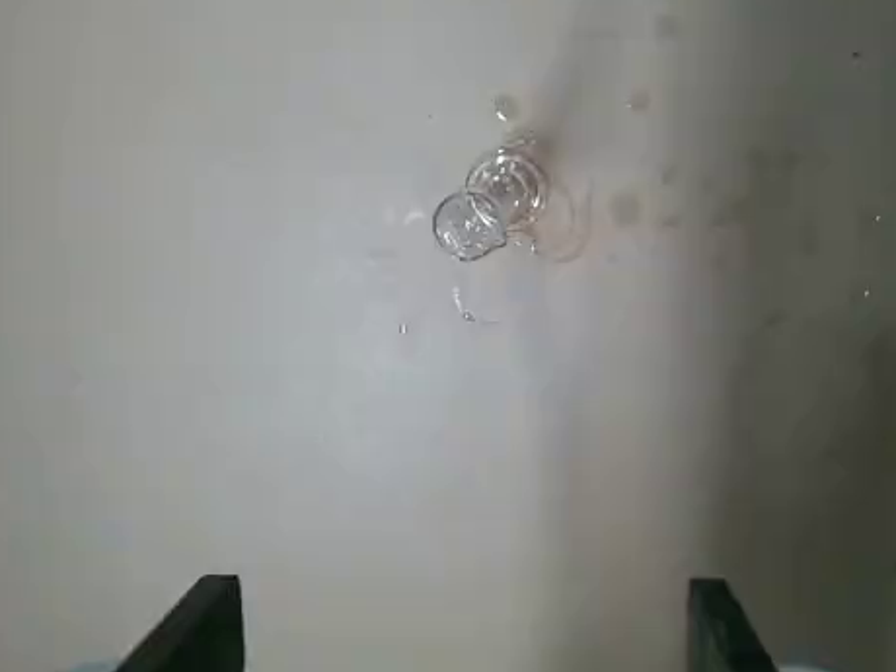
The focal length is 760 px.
How far does the TCP still need to travel forward to reach the level of the cylinder at (x=491, y=203)? In m, please. A rough figure will do. Answer in JSON.

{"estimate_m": 0.42}

